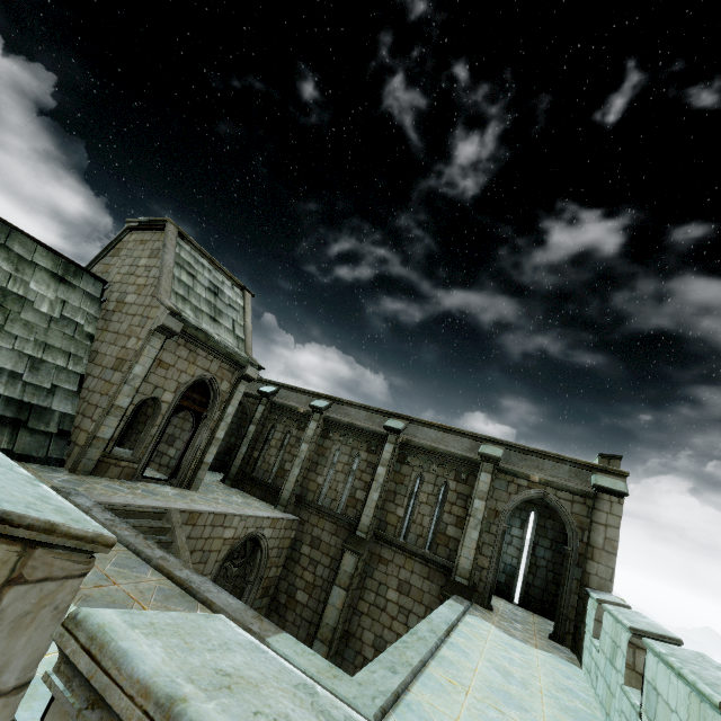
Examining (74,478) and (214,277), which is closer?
(74,478)

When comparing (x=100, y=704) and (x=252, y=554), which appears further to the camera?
(x=252, y=554)

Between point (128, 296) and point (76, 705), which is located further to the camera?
point (128, 296)

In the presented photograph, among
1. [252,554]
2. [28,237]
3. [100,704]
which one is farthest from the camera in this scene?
[252,554]

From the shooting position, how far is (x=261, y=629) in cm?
486

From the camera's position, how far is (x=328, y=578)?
1341 centimetres

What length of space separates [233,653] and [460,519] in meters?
12.9

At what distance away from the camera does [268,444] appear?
55.5 ft

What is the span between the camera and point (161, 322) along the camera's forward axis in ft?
33.9

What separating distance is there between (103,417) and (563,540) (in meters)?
16.1

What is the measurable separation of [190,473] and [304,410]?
5496mm

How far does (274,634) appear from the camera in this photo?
4.84 metres

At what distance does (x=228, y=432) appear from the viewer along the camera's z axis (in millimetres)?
19844

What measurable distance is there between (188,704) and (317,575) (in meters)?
14.8

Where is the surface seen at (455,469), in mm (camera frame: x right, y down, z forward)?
(3515, 4015, 13312)

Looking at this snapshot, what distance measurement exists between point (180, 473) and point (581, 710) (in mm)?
11729

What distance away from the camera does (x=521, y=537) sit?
1425 cm

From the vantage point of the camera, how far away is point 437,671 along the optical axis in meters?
5.72

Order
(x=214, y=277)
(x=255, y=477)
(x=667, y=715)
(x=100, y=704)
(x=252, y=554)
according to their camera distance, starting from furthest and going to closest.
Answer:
(x=255, y=477) > (x=214, y=277) > (x=252, y=554) > (x=667, y=715) > (x=100, y=704)

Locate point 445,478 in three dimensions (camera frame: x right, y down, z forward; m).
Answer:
(3.15, 4.36, 13.34)

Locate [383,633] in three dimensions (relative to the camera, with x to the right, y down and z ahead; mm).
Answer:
(770, 9112, 12023)

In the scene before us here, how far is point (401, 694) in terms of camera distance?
15.3ft

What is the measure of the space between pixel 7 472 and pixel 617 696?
8.55 meters
